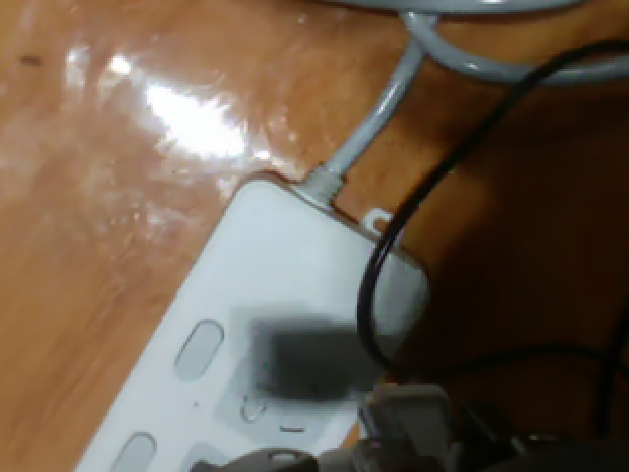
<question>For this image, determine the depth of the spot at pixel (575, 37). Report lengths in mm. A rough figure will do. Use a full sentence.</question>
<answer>Seen from the camera, the spot at pixel (575, 37) lies at a depth of 308 mm.</answer>
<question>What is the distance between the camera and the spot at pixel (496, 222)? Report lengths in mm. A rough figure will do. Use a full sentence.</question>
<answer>The spot at pixel (496, 222) lies at roughly 315 mm from the camera.</answer>
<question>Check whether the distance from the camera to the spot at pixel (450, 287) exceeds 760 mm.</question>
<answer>No</answer>
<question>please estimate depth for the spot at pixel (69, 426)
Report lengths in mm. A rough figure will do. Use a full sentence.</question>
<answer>In camera coordinates, the spot at pixel (69, 426) has a depth of 320 mm.</answer>
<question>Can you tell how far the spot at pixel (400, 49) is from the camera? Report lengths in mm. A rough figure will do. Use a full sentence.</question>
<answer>Judging by eye, the spot at pixel (400, 49) is 308 mm from the camera.</answer>
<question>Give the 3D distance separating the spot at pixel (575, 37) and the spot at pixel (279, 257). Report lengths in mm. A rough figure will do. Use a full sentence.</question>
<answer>The spot at pixel (575, 37) and the spot at pixel (279, 257) sit about 124 mm from each other.</answer>
